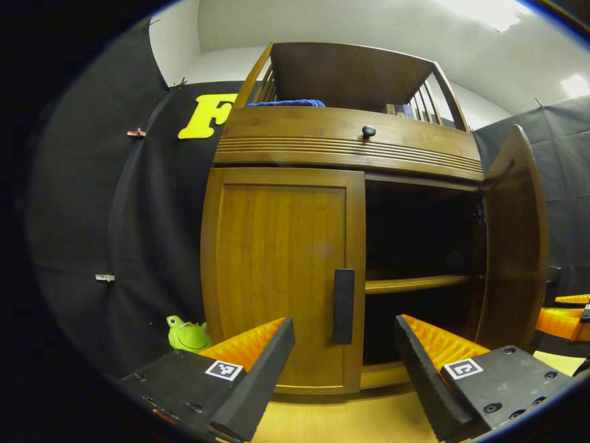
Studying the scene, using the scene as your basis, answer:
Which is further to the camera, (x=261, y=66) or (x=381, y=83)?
(x=381, y=83)

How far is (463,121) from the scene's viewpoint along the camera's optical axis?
362 millimetres

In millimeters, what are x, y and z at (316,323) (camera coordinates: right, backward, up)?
(28, -322, -195)

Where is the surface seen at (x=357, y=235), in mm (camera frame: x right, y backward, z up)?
(100, -335, -27)

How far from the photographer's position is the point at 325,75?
24.18 inches

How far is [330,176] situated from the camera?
35.0cm

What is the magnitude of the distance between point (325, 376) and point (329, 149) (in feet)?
1.603

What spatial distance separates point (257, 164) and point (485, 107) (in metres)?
2.489

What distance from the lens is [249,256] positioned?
1.124 ft

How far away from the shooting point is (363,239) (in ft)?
1.092

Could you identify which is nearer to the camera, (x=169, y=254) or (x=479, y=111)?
(x=169, y=254)

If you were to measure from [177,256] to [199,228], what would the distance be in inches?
6.42

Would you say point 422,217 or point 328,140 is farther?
point 422,217

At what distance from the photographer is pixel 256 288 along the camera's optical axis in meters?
0.336

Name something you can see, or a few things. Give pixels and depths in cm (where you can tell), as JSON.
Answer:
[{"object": "blue cloth", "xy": [287, 103], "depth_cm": 42.4}, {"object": "small dark knob", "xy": [369, 131], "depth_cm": 34.0}, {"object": "green frog toy", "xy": [188, 335], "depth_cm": 40.0}, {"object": "pale wooden floor", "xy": [349, 429]}]

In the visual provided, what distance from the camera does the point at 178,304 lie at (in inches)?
28.45

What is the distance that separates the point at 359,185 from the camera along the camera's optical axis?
34.5cm

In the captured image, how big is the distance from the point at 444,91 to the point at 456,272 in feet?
2.044
